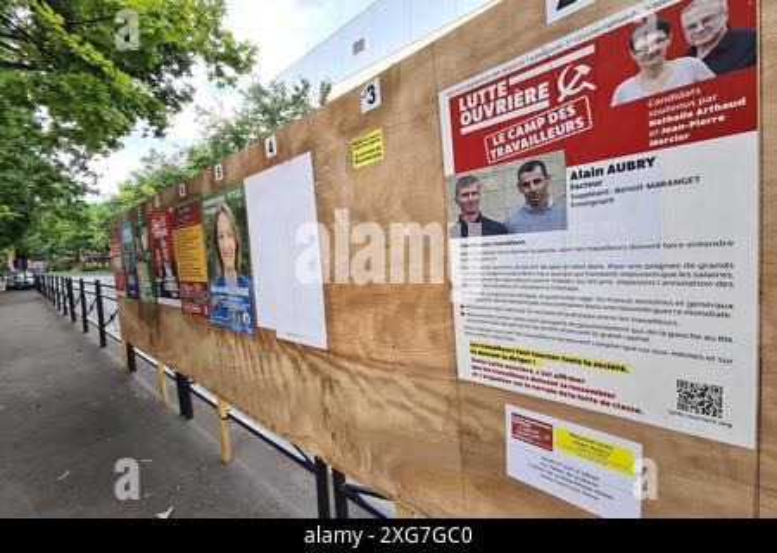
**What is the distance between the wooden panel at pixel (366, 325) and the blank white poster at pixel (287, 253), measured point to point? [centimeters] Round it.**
61

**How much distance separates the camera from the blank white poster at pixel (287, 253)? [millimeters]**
2381

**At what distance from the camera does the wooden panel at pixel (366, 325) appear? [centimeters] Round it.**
203

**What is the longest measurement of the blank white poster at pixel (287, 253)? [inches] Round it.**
33

